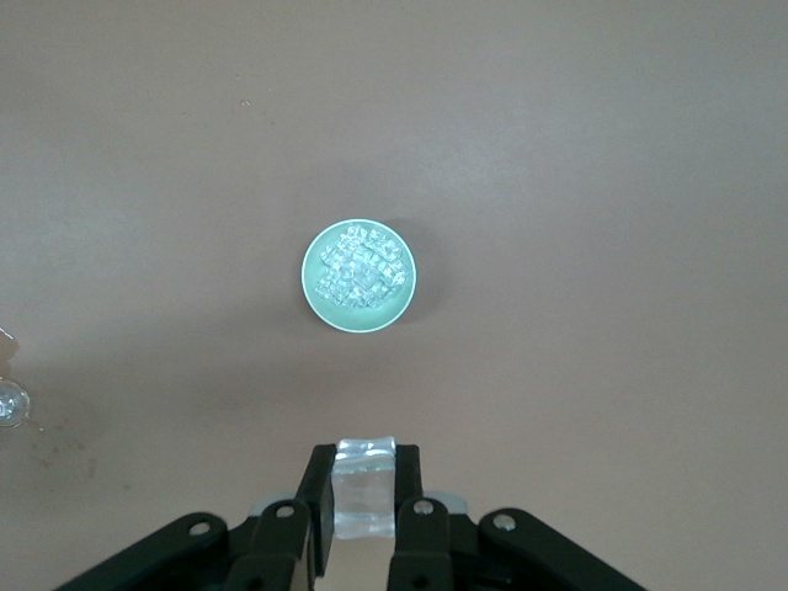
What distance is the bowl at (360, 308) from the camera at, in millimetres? 591 millimetres
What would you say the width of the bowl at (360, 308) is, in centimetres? 13.6 centimetres
